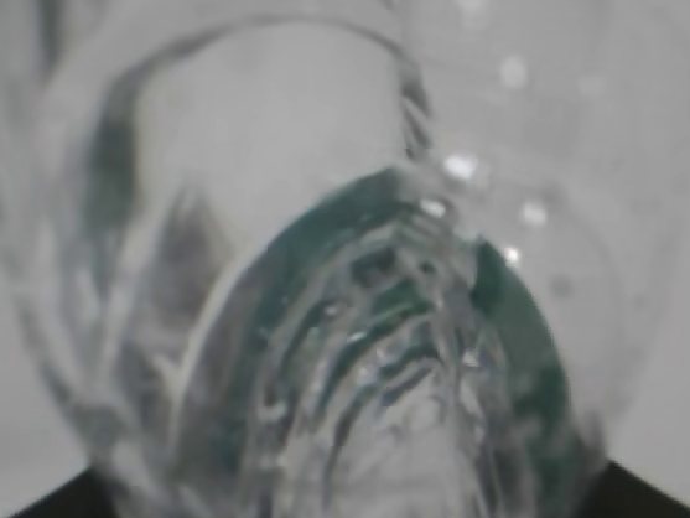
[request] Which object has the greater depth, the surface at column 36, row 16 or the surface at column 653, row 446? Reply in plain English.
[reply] Of the two, the surface at column 36, row 16 and the surface at column 653, row 446, the farther is the surface at column 653, row 446.
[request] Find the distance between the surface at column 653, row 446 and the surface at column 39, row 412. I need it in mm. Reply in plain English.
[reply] Measured point to point, the surface at column 653, row 446 and the surface at column 39, row 412 are 305 mm apart.
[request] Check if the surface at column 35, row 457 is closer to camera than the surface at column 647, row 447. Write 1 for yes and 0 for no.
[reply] 1
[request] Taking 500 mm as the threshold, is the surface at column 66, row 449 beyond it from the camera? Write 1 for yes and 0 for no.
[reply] 0
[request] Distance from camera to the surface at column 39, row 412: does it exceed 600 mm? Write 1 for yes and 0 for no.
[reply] 0
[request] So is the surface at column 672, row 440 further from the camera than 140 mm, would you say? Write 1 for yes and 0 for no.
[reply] 1
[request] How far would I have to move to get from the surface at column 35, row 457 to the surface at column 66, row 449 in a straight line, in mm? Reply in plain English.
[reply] A string stretched from the surface at column 35, row 457 to the surface at column 66, row 449 would measure 14 mm.
